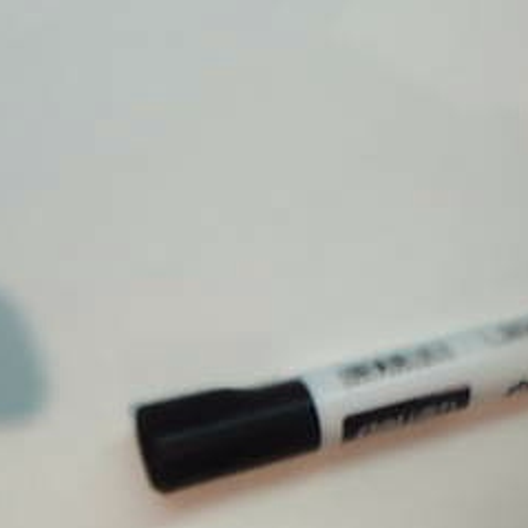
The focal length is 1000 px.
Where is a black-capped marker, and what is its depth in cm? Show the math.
Location: (445, 376)
Opposite edges: (446, 337), (464, 410)
Span in the image = sqrt((464 - 446)^2 + (410 - 337)^2) = 75 px
Actual span: about 1.5 cm
Depth = focal length * actual span / span in the image = 1000 * 1.5 / 75 = 20.0 cm
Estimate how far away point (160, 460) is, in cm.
17.4
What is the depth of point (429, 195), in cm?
21.3
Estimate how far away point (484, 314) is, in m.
0.21
